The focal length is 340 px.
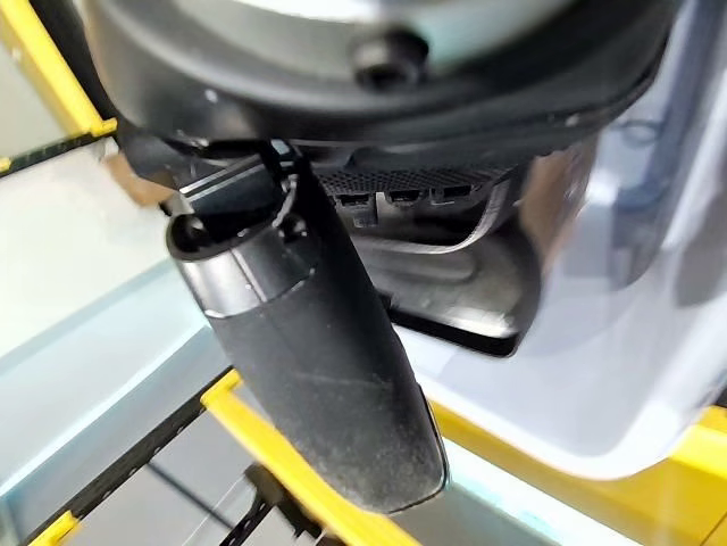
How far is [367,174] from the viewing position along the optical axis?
0.269ft

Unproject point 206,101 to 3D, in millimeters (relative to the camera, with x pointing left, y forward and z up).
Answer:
(22, 48, 26)

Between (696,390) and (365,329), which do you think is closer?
(365,329)

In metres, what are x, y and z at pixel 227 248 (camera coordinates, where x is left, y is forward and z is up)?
(0.024, 0.061, 0.006)

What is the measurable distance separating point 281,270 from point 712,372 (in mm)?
182

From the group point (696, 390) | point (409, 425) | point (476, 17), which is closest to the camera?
point (476, 17)

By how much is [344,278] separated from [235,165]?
0.03m

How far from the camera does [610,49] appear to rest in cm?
4.1

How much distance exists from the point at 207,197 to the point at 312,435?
0.06 meters

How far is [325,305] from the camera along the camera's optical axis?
0.227 feet

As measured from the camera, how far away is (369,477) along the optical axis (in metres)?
0.09

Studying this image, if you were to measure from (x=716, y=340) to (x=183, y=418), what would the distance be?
2.813ft

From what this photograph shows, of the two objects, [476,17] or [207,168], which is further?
[207,168]

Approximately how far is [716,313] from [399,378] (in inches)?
5.60

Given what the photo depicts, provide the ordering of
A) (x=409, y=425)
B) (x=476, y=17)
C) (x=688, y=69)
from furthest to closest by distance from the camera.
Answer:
(x=688, y=69) → (x=409, y=425) → (x=476, y=17)

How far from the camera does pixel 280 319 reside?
0.07 metres

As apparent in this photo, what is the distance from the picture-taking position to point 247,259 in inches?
2.40

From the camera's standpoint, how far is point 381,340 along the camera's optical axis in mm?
79

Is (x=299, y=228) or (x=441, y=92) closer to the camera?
(x=441, y=92)

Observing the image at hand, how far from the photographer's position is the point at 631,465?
0.20m

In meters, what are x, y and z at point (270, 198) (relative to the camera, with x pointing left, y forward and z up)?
(0.017, 0.063, 0.016)

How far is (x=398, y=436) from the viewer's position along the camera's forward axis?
84mm
